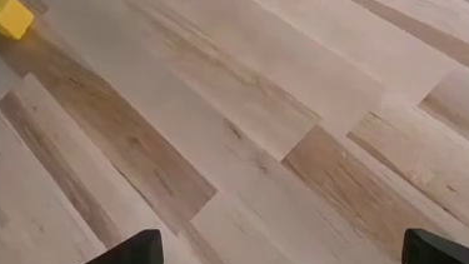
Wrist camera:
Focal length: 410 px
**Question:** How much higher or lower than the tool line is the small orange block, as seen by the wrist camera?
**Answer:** up 61 mm

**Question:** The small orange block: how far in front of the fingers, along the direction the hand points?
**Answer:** 320 mm

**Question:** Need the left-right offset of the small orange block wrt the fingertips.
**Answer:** left 243 mm

